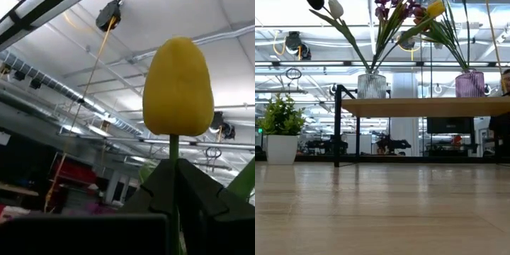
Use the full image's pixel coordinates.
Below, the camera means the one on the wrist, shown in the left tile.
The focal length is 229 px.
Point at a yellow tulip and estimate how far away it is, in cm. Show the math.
Pixel: (177, 87)
Edges: (142, 106), (213, 106)
Apparent size = 213 − 142 = 71 px
Real size ≈ 3.3 cm
Distance from the camera = focal length × real size / apparent size = 229 × 3.3 / 71 = 10.6 cm
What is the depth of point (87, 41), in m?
3.062
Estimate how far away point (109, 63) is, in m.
3.424
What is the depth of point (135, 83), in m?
3.757
